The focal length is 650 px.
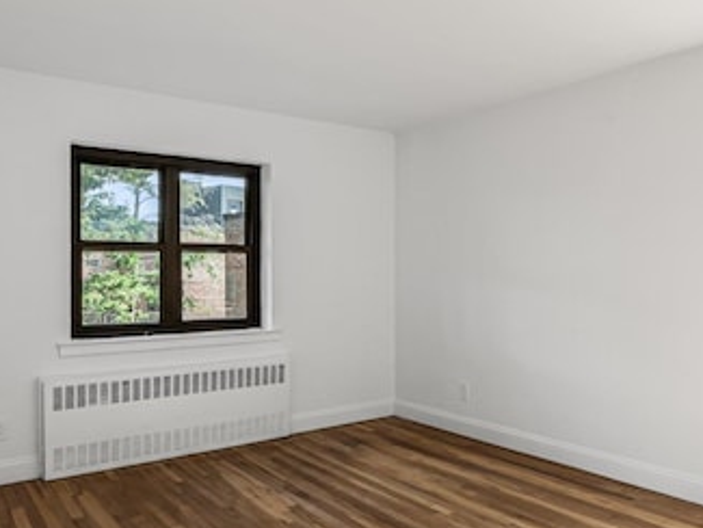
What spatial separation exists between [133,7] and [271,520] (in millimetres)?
2720

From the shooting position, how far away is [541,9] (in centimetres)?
315

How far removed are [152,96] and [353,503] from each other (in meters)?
3.19

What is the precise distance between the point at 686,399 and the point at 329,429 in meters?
3.00

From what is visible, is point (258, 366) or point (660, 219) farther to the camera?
point (258, 366)

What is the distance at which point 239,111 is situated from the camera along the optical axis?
17.6 feet

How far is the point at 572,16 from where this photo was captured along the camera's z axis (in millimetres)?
3213

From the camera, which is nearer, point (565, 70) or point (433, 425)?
point (565, 70)

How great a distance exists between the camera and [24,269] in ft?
15.0

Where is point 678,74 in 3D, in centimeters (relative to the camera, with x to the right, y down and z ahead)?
(194, -112, 366)

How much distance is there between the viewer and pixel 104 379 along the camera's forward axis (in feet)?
15.4

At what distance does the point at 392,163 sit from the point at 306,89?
1.57 meters

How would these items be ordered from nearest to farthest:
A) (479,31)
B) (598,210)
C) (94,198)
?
(479,31) < (598,210) < (94,198)

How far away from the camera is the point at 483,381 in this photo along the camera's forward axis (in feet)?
16.6

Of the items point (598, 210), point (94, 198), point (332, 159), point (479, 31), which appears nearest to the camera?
point (479, 31)

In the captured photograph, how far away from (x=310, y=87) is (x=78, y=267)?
200 cm

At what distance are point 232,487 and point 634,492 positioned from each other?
8.16 feet

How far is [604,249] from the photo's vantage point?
4078 millimetres

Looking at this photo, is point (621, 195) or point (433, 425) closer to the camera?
point (621, 195)

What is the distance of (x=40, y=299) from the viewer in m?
4.62

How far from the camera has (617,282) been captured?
3992 millimetres

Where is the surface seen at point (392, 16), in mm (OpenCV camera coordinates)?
(226, -1243, 3331)

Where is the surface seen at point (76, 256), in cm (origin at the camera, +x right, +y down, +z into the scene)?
(-182, -4, 478)
